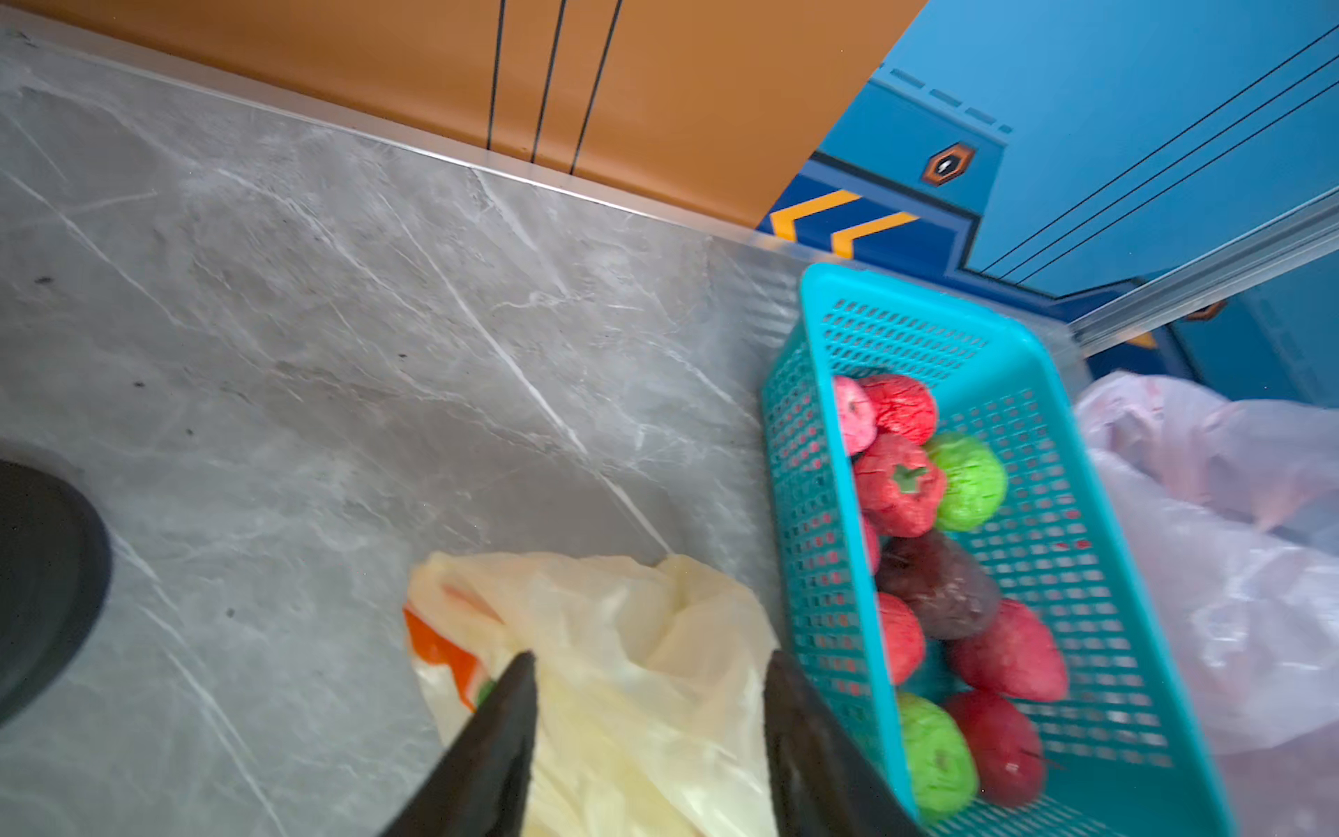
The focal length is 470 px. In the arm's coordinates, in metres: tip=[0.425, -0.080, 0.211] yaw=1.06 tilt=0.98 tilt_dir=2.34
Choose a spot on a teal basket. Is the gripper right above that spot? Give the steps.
Teal basket: pixel (1132, 780)
Going straight down, the gripper lands at: (517, 664)
Offset right in the image ≈ 0.397 m
Offset up in the image ≈ -0.066 m
Image right, in the arm's axes = (cos(yaw), sin(yaw)) = (cos(1.06), sin(1.06)) = (0.489, 0.872)
Image up, in the arm's axes = (-sin(yaw), cos(yaw)) = (-0.872, 0.489)
Move = offset right × image right + offset up × image up = 0.397 × (0.489, 0.872) + (-0.066) × (-0.872, 0.489) = (0.252, 0.314) m
New position = tip + move = (0.425, -0.080) + (0.252, 0.314) = (0.677, 0.234) m
Length of the move = √(0.252² + 0.314²) = 0.403 m
Lined up (within 0.02 m)? 0.403 ≥ 0.02, so no
